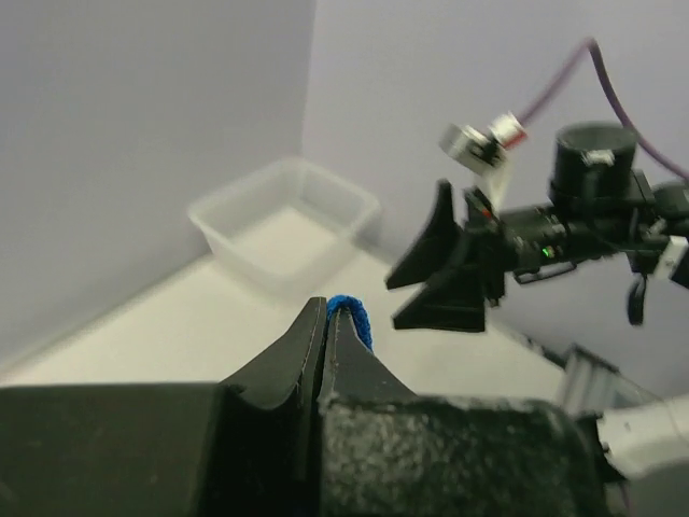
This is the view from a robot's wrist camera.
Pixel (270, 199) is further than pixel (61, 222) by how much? ~0.370 metres
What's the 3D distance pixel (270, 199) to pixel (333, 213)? ~0.155 metres
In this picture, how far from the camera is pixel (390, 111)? ~0.851 metres
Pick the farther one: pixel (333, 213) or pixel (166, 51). pixel (333, 213)
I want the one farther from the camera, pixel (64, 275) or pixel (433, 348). pixel (433, 348)
